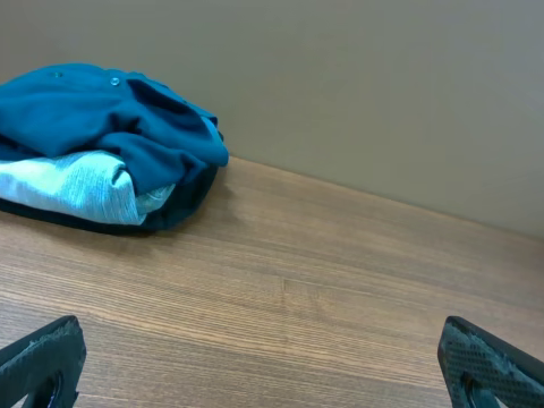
**Question:** Advance the TCP 4 in along its approach direction: would it remain short of the blue garment located at (74, 108)? Write 1 for yes and 0 for no.
**Answer:** 1

**Question:** Looking at the image, how far left or right of the fingertips is the blue garment located at (74, 108)?
**Answer:** Probably 7.1 in to the left.

